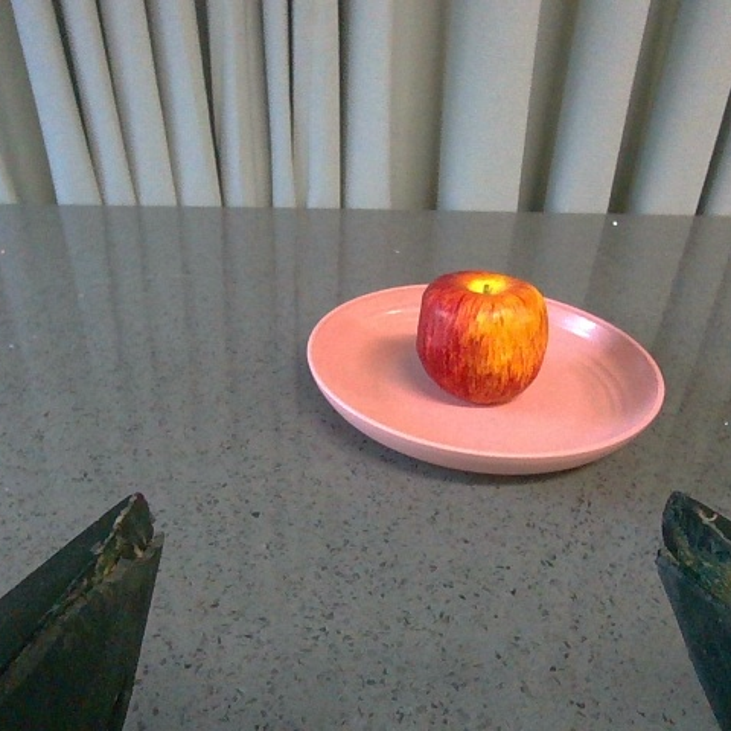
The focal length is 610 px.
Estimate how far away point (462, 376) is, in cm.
30.5
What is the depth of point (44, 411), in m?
0.330
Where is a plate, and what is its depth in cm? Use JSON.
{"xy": [594, 396], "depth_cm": 33.8}
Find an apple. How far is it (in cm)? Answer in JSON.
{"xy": [483, 326], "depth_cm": 29.1}
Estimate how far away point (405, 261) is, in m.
0.572
